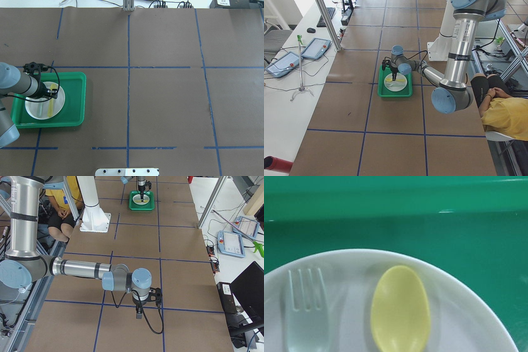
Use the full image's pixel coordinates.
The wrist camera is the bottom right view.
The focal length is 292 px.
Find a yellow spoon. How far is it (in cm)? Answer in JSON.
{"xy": [401, 313], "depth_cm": 15.8}
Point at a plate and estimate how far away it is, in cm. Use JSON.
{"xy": [472, 330], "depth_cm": 16.5}
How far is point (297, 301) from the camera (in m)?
0.160
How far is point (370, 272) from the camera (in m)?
0.165
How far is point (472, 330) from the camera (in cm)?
16.5
